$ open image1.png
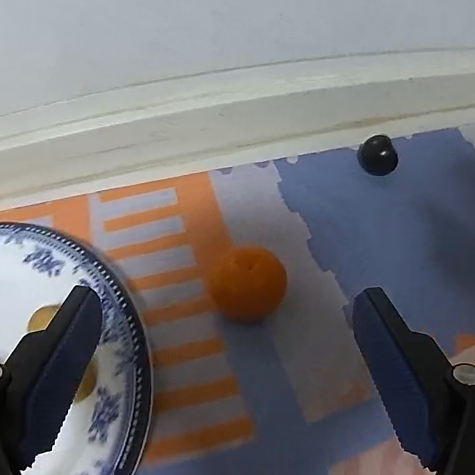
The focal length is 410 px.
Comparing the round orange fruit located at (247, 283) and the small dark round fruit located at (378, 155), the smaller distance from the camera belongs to the round orange fruit.
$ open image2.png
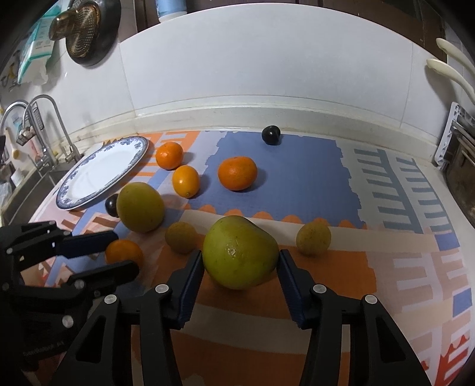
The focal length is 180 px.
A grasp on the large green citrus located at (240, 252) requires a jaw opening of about 4.7 cm.
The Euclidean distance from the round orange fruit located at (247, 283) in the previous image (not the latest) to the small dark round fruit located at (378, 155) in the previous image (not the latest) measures 15.1 cm.
